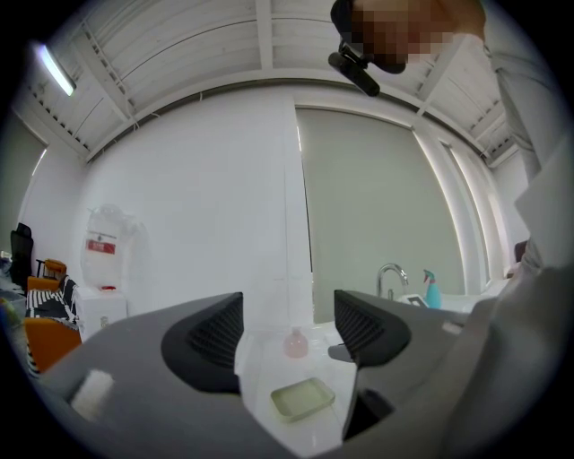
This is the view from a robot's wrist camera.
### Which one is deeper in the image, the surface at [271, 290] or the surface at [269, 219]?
Of the surface at [269, 219] and the surface at [271, 290], the one with the larger depth is the surface at [269, 219].

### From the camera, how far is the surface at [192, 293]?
The depth of the surface at [192, 293] is 47.4 cm.

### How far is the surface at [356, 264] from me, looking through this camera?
The depth at the surface at [356, 264] is 69.5 cm.

